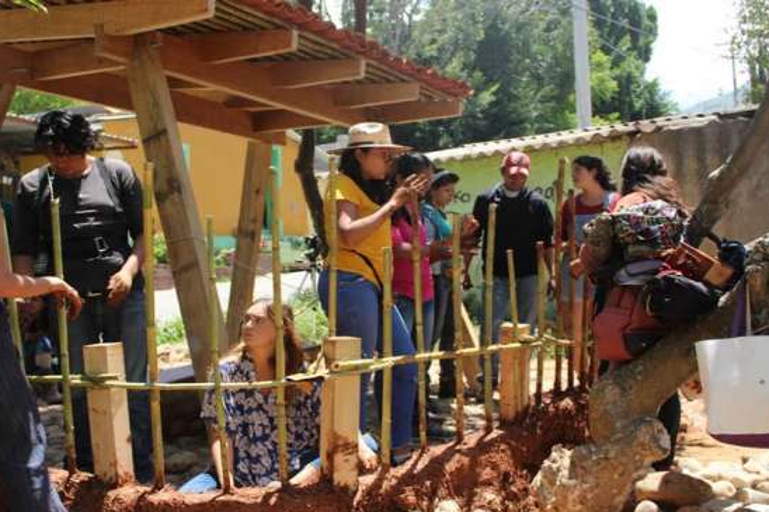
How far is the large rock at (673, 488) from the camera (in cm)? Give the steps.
Edge pixels: (633, 488), (712, 488)
Physical size ≈ 32.4 cm
Apparent size = 712 − 633 = 79 px
Focal length ≈ 980 px
Depth = focal length × physical size / apparent size = 980 × 32.4 / 79 = 401.9 cm
